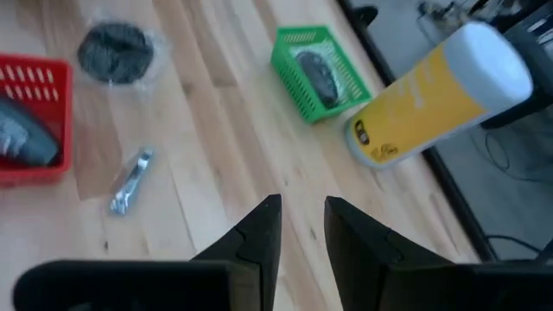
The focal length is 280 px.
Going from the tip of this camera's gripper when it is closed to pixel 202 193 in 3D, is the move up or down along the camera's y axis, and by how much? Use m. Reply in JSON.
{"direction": "down", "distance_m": 0.024}

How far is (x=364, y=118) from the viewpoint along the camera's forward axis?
42.4 cm

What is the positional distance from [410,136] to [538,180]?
312.4 centimetres

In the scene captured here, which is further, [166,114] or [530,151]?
[530,151]

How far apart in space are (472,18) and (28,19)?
13.122 ft

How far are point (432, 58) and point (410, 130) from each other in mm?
91

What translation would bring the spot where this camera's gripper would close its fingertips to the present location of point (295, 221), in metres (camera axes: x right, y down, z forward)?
(0.013, 0.065, 0.252)

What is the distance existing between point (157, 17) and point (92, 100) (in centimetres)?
16.5

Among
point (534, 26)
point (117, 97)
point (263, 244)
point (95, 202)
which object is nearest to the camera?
point (263, 244)

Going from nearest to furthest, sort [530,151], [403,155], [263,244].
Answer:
[263,244] → [403,155] → [530,151]

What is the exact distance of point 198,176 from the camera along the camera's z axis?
0.331m

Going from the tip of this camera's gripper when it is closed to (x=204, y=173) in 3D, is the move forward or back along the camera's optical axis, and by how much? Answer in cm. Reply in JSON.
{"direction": "forward", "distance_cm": 22.6}

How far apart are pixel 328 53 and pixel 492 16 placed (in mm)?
3596

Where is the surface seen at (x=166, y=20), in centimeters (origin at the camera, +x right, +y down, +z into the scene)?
(-16.0, -19.8, 40.4)

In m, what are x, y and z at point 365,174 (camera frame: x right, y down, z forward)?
(0.143, 0.028, 0.448)

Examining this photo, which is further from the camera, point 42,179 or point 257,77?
point 257,77

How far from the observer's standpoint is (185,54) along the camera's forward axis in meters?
0.394

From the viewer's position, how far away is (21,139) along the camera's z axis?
0.227 metres

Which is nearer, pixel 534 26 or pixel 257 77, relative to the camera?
pixel 257 77

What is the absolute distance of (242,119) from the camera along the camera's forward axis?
39.0 centimetres

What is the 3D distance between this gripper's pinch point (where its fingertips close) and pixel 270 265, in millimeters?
39

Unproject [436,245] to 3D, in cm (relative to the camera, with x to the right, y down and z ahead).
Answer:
(26.0, 14.4, 45.1)

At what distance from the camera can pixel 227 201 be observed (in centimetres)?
33.4

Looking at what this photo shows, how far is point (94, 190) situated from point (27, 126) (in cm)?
8.0

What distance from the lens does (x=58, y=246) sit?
25.0 cm

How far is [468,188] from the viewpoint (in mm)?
2067

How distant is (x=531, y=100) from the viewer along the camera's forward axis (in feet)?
7.321
